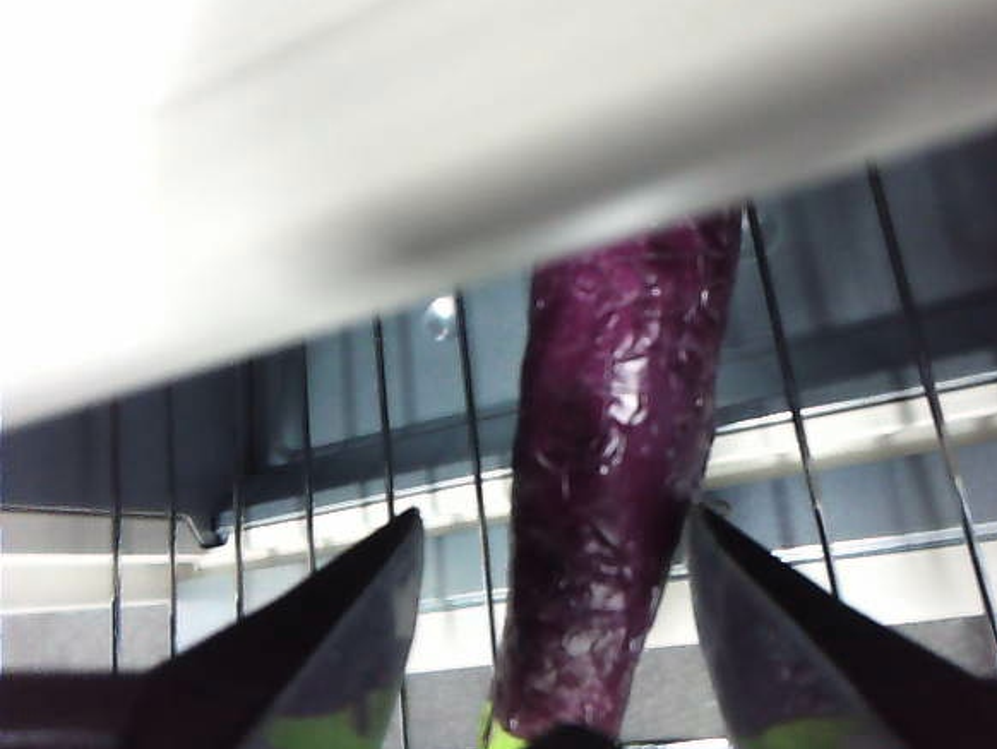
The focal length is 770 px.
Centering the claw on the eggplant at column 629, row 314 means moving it 10 mm right and 40 mm up.
